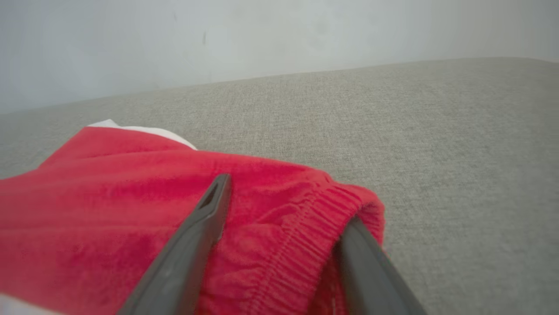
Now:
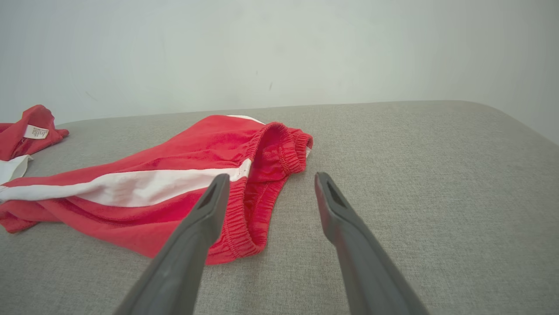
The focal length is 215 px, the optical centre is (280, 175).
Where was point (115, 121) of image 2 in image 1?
out of view
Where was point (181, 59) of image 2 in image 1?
out of view
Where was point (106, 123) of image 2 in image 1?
out of view
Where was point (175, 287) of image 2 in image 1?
on the gripper
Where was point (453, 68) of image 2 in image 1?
out of view
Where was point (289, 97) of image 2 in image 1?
[216, 45]
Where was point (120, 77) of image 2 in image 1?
out of view
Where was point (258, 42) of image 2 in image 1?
out of view
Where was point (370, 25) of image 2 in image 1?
out of view
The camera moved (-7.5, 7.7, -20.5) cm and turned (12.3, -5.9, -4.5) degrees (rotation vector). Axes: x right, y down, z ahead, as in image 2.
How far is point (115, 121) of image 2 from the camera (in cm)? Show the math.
Match in image 1: out of view, so can't triangulate
Depth by eye ≈ 44.2 cm
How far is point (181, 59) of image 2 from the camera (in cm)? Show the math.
Match in image 1: out of view, so can't triangulate
Depth by eye ≈ 56.0 cm
